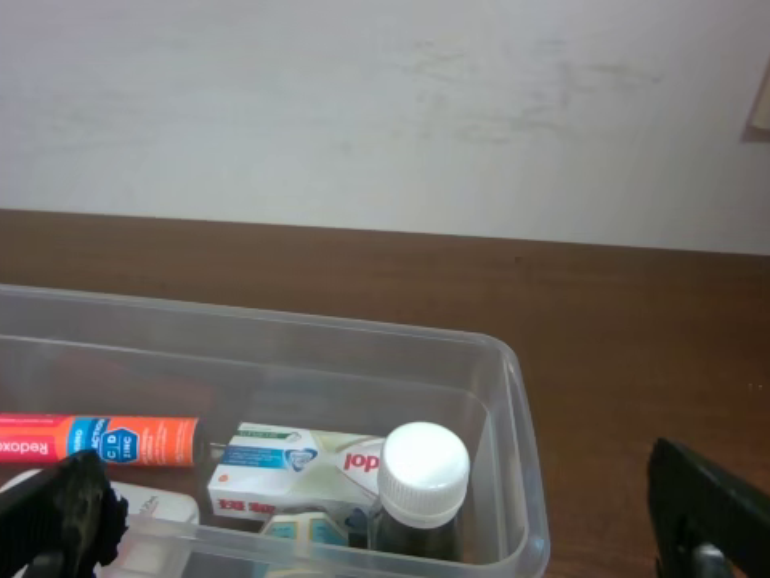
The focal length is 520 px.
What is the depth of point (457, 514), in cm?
18.2
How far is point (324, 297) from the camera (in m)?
0.49
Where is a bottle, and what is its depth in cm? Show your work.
Position in the image: (427, 464)
Edges: (377, 485), (465, 494)
Apparent size = sqrt((465 - 377)^2 + (494 - 485)^2) = 88 px
True size ≈ 3.0 cm
Distance = focal length * true size / apparent size = 520 * 3.0 / 88 = 17.7 cm
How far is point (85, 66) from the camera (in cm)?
57.2
